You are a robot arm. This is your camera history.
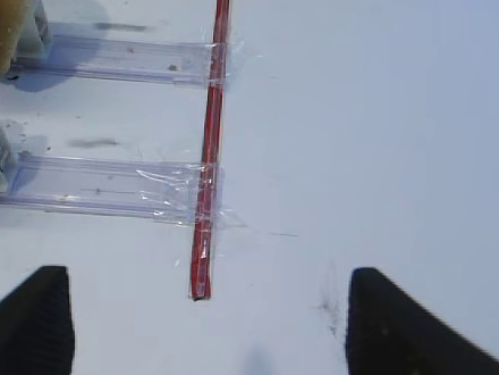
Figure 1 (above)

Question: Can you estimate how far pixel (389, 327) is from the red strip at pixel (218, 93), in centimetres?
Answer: about 30.3 cm

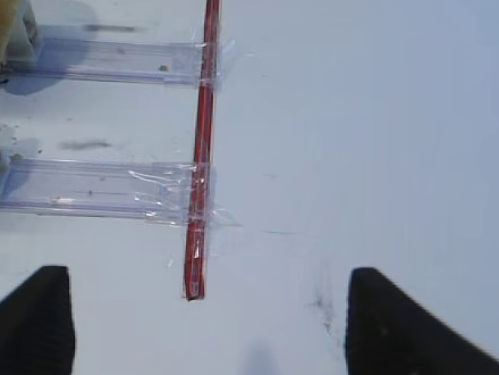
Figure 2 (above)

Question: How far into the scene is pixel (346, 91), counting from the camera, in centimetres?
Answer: about 39.3 cm

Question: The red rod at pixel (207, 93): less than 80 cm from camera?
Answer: yes

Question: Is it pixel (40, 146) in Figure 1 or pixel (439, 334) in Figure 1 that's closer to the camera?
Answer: pixel (439, 334) in Figure 1

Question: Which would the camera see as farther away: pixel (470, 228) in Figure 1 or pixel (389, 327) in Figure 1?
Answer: pixel (470, 228) in Figure 1

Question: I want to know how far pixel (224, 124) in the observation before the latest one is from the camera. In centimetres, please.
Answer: about 36.7 cm

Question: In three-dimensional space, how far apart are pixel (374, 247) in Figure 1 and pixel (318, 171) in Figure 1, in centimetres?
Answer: about 5.9 cm

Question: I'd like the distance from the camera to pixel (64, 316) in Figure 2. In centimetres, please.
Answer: about 10.0 cm

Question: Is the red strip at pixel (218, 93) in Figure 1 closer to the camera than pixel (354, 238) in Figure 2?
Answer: no

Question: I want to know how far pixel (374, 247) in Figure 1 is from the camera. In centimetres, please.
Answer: about 32.7 cm

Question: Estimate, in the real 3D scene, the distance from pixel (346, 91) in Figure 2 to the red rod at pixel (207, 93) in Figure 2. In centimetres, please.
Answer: about 9.8 cm

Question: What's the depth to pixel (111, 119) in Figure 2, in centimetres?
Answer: about 36.1 cm

